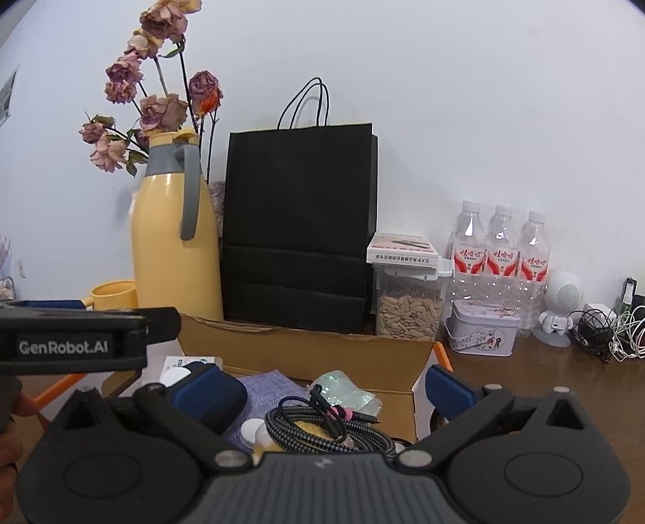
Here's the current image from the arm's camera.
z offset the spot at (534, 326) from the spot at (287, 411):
28.6 cm.
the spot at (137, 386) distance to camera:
27.6 cm.
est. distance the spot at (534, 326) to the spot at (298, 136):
52.8 cm.
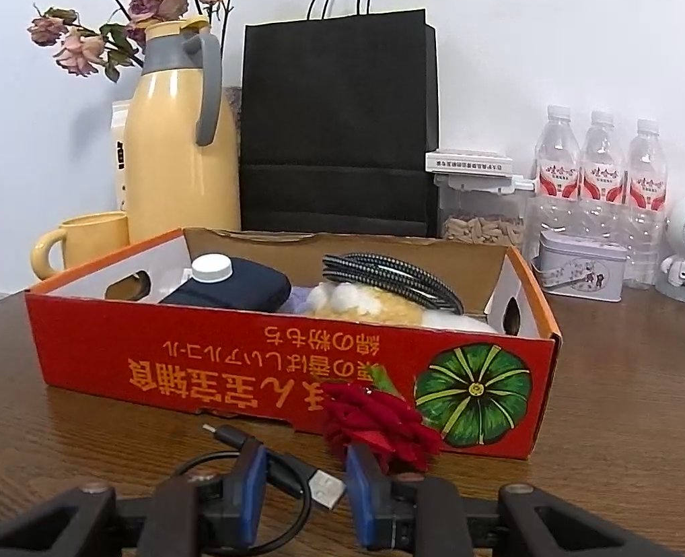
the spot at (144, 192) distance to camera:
53.6 cm.
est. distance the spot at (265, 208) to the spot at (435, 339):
46.9 cm.
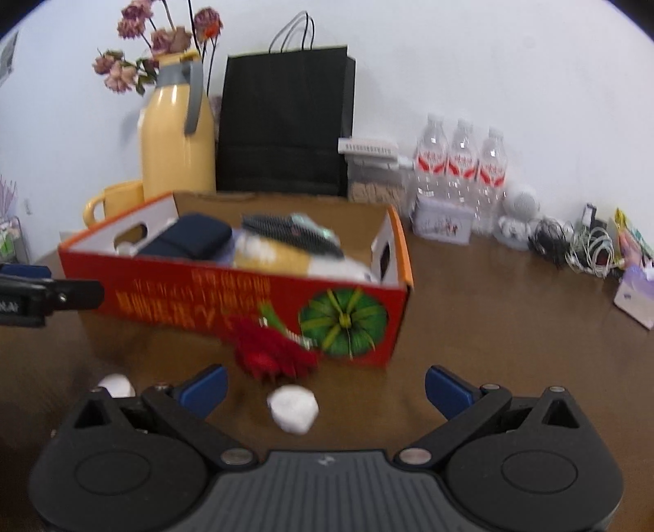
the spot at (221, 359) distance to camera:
21.4 cm.
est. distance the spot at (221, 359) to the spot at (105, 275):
13.0 cm.
